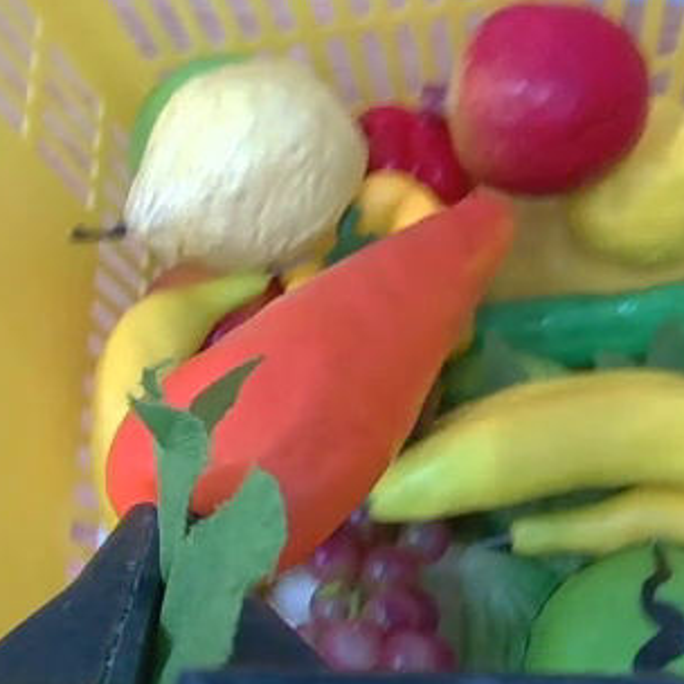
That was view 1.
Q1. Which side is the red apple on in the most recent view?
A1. right

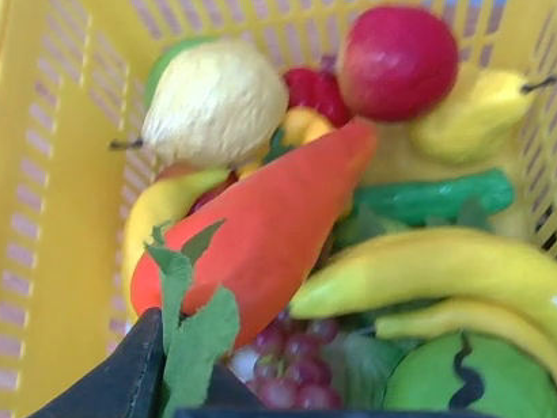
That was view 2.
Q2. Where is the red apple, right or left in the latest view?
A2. right

